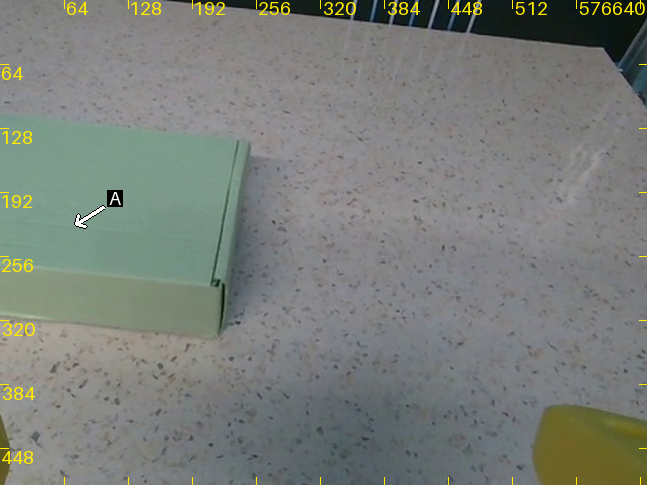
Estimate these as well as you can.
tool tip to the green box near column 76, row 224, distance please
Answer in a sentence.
It measures 181 mm.

